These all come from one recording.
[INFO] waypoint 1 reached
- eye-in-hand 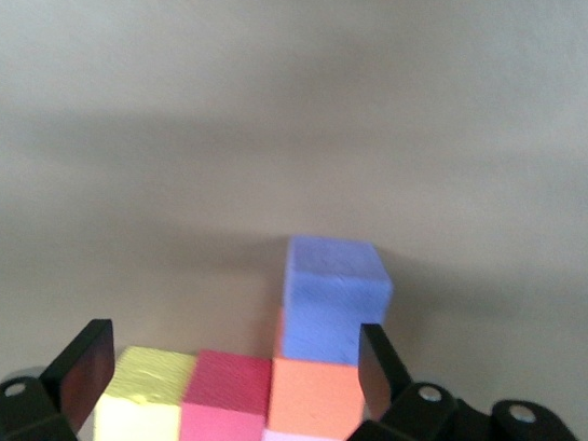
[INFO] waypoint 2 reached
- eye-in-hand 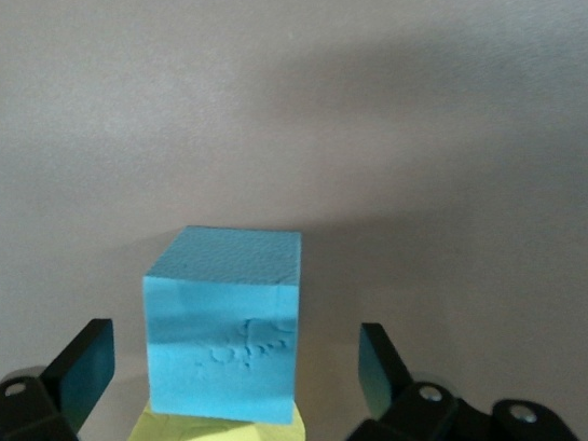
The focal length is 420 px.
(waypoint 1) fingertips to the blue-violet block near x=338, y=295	4in
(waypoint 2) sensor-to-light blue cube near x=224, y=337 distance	6in
